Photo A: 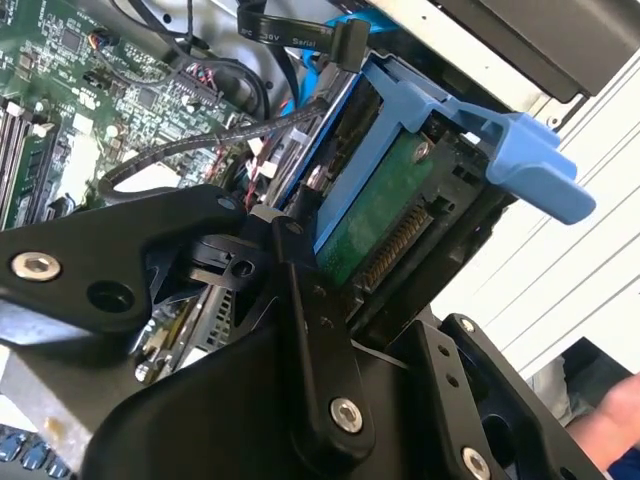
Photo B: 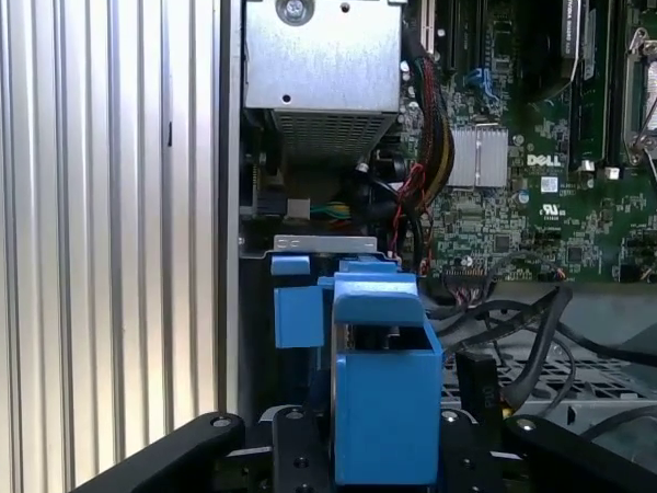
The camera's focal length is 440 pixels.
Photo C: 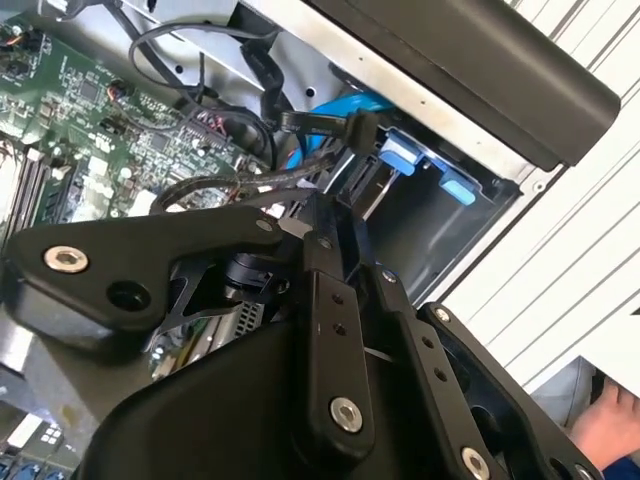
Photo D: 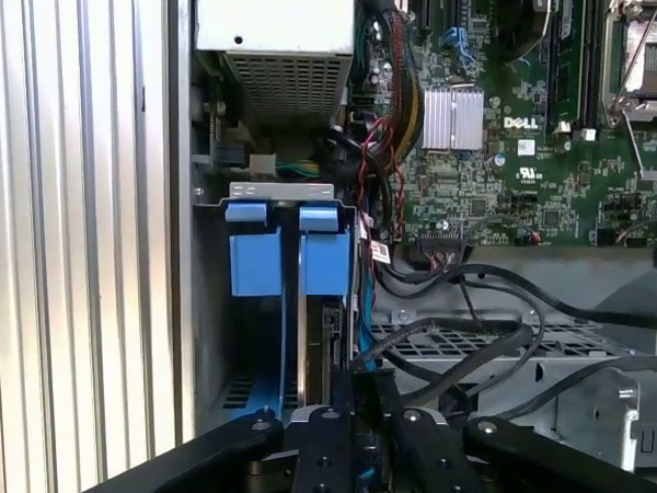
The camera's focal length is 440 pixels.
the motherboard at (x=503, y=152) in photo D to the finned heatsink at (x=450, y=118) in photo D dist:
5.0 centimetres
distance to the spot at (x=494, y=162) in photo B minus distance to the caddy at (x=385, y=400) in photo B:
22.0 centimetres
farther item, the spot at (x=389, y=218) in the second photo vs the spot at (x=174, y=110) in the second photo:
the spot at (x=174, y=110) in the second photo
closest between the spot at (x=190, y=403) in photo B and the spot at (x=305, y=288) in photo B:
the spot at (x=305, y=288) in photo B
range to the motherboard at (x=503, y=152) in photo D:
32.7 centimetres
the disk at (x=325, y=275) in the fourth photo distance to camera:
18.6 centimetres
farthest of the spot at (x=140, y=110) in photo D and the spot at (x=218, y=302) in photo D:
the spot at (x=140, y=110) in photo D
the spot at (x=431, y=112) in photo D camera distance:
31.6 centimetres
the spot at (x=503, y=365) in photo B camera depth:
32.1 centimetres
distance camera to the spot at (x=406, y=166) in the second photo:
31.9 centimetres
